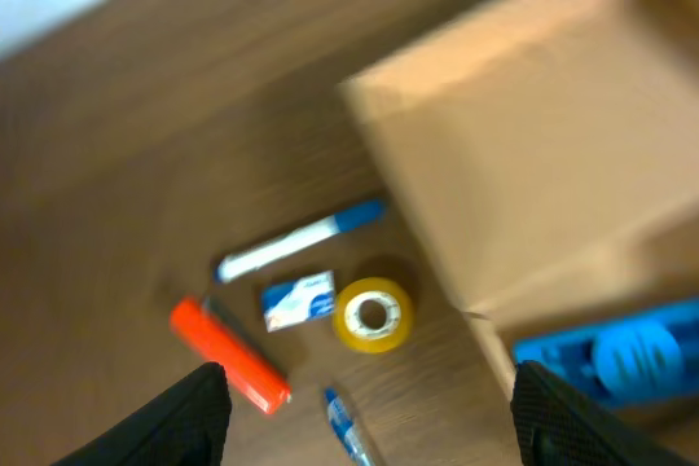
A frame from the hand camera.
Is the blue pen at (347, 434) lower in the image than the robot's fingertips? yes
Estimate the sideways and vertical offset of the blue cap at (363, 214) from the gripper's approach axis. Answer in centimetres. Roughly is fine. left 1 cm / down 5 cm
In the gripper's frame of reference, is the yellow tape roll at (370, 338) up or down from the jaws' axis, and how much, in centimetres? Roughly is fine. down 13 cm
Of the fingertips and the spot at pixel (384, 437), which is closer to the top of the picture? the fingertips
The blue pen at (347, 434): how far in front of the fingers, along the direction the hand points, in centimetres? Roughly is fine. 14 cm
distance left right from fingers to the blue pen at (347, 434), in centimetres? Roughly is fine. left 2 cm
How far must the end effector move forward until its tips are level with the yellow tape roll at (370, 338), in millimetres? 170 mm
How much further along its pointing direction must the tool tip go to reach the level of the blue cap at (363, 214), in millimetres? 223 mm
